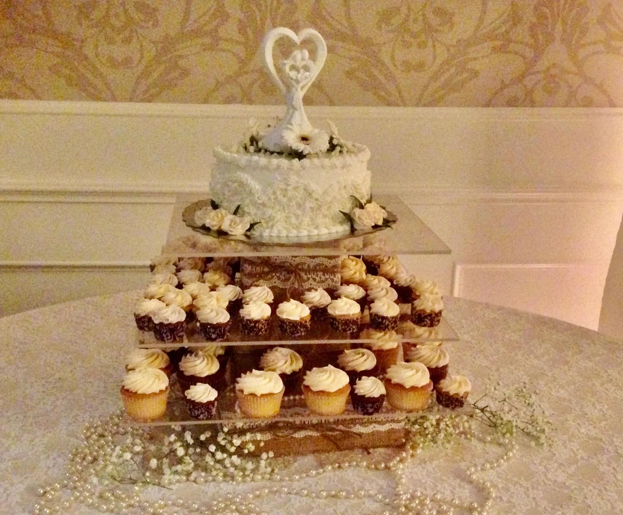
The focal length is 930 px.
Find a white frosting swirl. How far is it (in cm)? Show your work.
Location: (259, 382)
Endpoints: (235, 383), (283, 382)
Apparent size = sqrt((283 - 235)^2 + (383 - 382)^2) = 48 px
True size: about 6.7 cm
Depth = focal length * true size / apparent size = 930 * 6.7 / 48 = 129.8 cm
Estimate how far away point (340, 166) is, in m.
1.366
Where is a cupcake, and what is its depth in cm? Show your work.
Location: (326, 390)
Endpoints: (324, 367), (328, 415)
Apparent size = sqrt((328 - 324)^2 + (415 - 367)^2) = 48 px
True size: about 6.9 cm
Depth = focal length * true size / apparent size = 930 * 6.9 / 48 = 133.7 cm
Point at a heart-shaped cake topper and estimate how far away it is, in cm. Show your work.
Location: (294, 79)
Endpoints: (281, 151), (303, 29)
Apparent size = sqrt((303 - 281)^2 + (151 - 29)^2) = 124 px
True size: about 18.5 cm
Depth = focal length * true size / apparent size = 930 * 18.5 / 124 = 138.8 cm
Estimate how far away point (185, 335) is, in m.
1.343
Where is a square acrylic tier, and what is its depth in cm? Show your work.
Location: (331, 245)
Endpoints: (167, 240), (446, 245)
Apparent size = sqrt((446 - 167)^2 + (245 - 240)^2) = 279 px
True size: about 40.6 cm
Depth = focal length * true size / apparent size = 930 * 40.6 / 279 = 135.3 cm
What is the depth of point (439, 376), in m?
1.412
